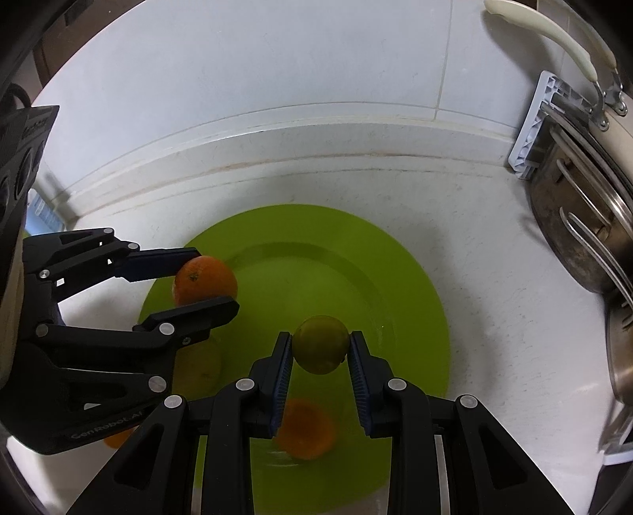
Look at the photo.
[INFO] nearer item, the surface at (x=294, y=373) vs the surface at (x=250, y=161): surface at (x=294, y=373)
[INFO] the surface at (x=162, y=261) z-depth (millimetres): 124
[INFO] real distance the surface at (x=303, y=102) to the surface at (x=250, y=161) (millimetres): 92
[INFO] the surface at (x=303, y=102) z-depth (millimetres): 211
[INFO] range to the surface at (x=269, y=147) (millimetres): 241
